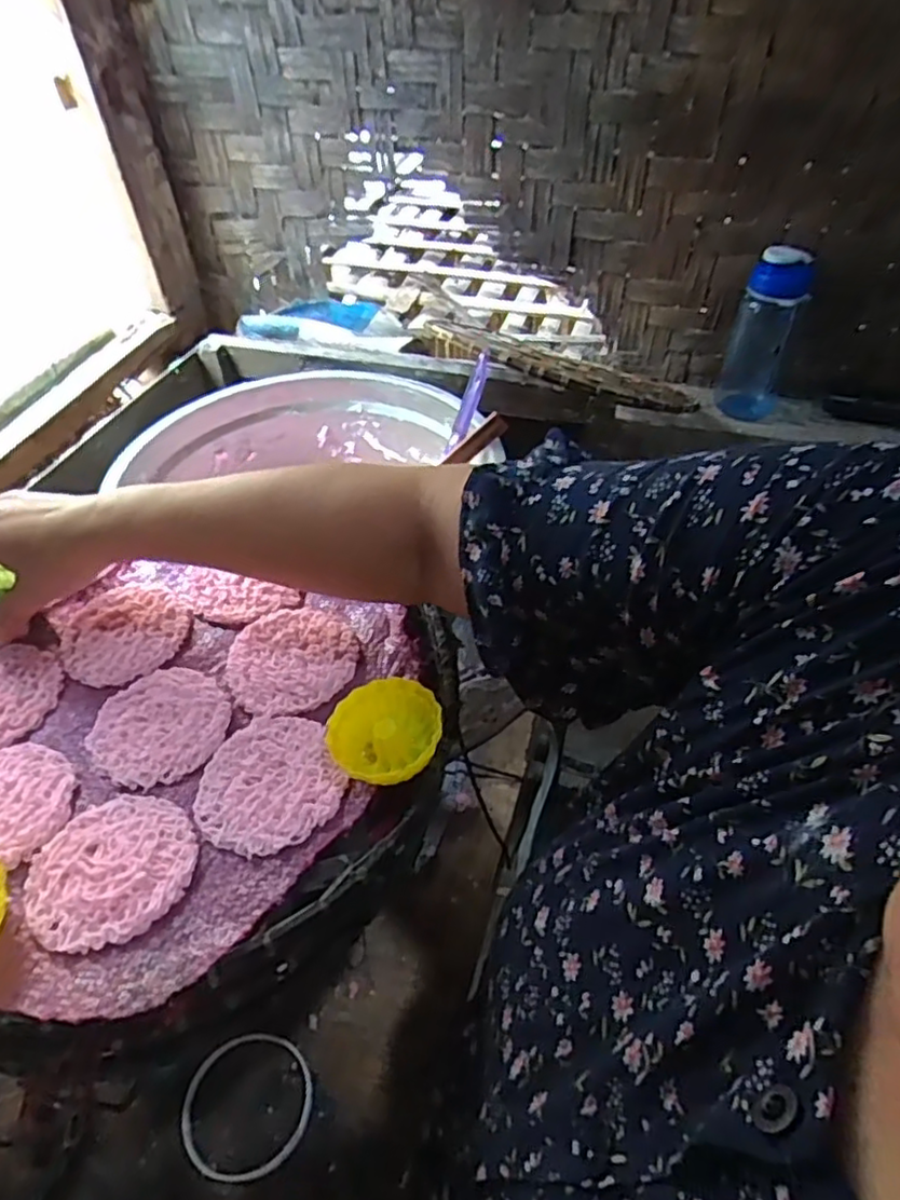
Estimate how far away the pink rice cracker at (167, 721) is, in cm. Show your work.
Edge pixels: (95, 770), (222, 690)
Physical size ≈ 8.9 cm
Apparent size = √((222 − 95)² + (770 − 690)²) = 150 px
Focal length ≈ 710 px
Distance from the camera = focal length × physical size ÷ apparent size = 710 × 8.9 ÷ 150 = 42.1 cm
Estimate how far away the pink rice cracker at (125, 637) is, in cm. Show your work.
Edge pixels: (60, 635), (188, 634)
Physical size ≈ 8.5 cm
Apparent size = √((188 − 60)² + (635 − 634)²) = 128 px
Distance from the camera = focal length × physical size ÷ apparent size = 710 × 8.5 ÷ 128 = 47.1 cm
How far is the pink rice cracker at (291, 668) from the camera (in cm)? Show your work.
Edge pixels: (225, 662), (358, 662)
Physical size ≈ 8.3 cm
Apparent size = 358 − 225 = 133 px
Distance from the camera = focal length × physical size ÷ apparent size = 710 × 8.3 ÷ 133 = 44.3 cm
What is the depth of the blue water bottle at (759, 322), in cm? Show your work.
Edge pixels: (792, 246), (736, 419)
Physical size ≈ 22.1 cm
Apparent size = √((792 − 736)² + (419 − 246)²) = 182 px
Distance from the camera = focal length × physical size ÷ apparent size = 710 × 22.1 ÷ 182 = 86.2 cm
